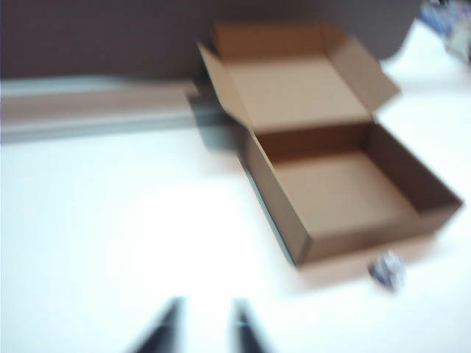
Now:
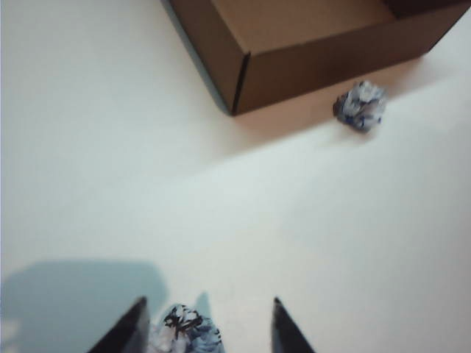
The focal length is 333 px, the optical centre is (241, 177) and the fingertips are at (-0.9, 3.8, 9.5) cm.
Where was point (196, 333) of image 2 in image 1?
out of view
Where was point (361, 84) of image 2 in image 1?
[387, 255]
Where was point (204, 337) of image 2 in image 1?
out of view
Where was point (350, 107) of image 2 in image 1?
[381, 272]
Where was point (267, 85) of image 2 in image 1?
[321, 249]
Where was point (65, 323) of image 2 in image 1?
out of view
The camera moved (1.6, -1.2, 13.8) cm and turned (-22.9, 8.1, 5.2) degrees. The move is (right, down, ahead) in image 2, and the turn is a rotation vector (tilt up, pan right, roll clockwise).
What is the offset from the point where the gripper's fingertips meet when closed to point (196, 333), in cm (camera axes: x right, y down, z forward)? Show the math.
In image 1: out of view, so can't triangulate
Estimated depth ~ 17.1 cm
Right of the camera = (x - centre x) * depth / focal length = (196 - 241) * 17.1 / 333 = -2.3 cm
Down from the camera = (y - centre y) * depth / focal length = (333 - 177) * 17.1 / 333 = 8.0 cm
Offset = (right, down, depth) - fingertips = (-2.3, 8.0, 17.1) - (-0.9, 3.8, 9.5) = (-1.4, 4.2, 7.6) cm
Would closing now pinch that exact spot? no
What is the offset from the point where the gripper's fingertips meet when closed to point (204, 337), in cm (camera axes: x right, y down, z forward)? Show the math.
In image 1: out of view, so can't triangulate
Estimated depth ~ 17.1 cm
Right of the camera = (x - centre x) * depth / focal length = (204 - 241) * 17.1 / 333 = -1.9 cm
Down from the camera = (y - centre y) * depth / focal length = (337 - 177) * 17.1 / 333 = 8.2 cm
Offset = (right, down, depth) - fingertips = (-1.9, 8.2, 17.1) - (-0.9, 3.8, 9.5) = (-1.0, 4.4, 7.6) cm
Would closing now pinch that exact spot? no
